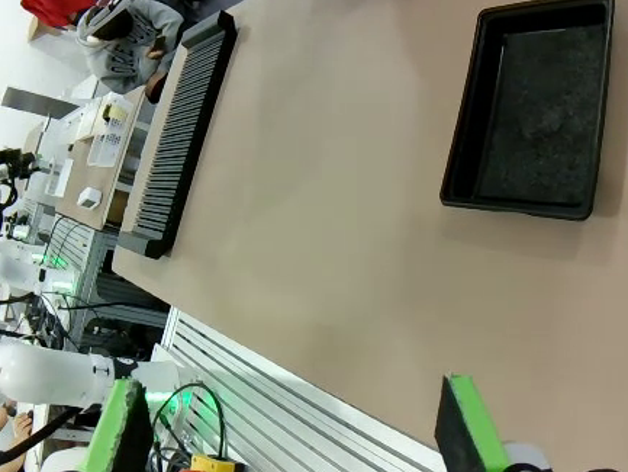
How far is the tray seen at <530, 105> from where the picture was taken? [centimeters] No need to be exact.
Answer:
Approximately 40 centimeters.
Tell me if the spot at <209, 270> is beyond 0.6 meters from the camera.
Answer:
Yep.
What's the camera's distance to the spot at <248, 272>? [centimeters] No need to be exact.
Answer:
Approximately 69 centimeters.
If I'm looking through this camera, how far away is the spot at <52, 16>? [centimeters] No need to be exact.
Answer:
Approximately 323 centimeters.
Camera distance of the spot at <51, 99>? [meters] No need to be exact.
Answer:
Approximately 2.12 meters.
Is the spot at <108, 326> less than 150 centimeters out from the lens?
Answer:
Nope.
